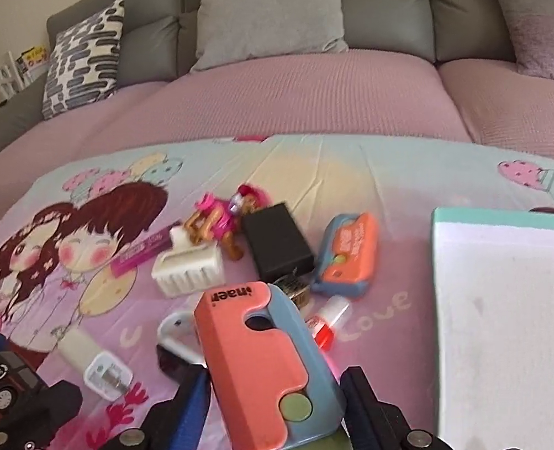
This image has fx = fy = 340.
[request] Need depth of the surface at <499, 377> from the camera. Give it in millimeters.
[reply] The camera is 156 mm from the surface at <499, 377>.
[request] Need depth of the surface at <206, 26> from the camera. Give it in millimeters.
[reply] The camera is 802 mm from the surface at <206, 26>.
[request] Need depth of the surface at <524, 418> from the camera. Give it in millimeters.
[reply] The camera is 133 mm from the surface at <524, 418>.
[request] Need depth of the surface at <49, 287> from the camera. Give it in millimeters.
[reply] The camera is 303 mm from the surface at <49, 287>.
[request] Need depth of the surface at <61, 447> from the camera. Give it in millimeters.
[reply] The camera is 167 mm from the surface at <61, 447>.
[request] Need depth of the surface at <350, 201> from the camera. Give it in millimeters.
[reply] The camera is 303 mm from the surface at <350, 201>.
